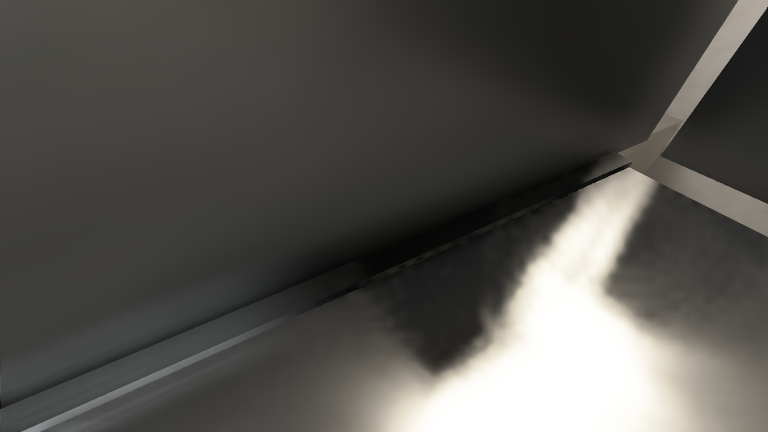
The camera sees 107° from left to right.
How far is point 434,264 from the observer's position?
0.348 m

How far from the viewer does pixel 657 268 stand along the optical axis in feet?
1.068

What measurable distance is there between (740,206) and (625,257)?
59.50 inches

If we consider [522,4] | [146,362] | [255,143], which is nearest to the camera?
[255,143]

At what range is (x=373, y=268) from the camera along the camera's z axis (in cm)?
33.5

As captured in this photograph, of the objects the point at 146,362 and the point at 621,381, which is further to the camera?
the point at 146,362

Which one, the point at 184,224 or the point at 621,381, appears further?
the point at 621,381

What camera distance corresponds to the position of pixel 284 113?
208mm

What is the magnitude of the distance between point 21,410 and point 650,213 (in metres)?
0.711

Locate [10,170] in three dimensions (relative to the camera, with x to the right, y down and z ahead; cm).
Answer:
(-21.1, -2.6, 16.2)

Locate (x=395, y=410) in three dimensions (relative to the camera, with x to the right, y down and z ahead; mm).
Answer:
(10, 166, 244)

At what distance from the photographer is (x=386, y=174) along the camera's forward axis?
0.287 metres

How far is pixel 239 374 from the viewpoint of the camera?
0.272 meters

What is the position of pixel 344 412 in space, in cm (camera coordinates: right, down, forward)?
(-3.4, 16.9, 24.5)

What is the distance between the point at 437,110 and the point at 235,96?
168 millimetres

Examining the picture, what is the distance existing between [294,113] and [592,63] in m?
0.332

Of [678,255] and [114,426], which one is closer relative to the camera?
[114,426]

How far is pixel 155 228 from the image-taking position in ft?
0.717

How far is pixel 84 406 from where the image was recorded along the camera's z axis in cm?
25.4

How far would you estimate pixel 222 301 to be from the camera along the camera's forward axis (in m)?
0.297

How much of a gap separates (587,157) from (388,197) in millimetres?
353

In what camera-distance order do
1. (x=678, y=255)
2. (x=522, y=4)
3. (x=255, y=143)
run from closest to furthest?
(x=255, y=143)
(x=522, y=4)
(x=678, y=255)
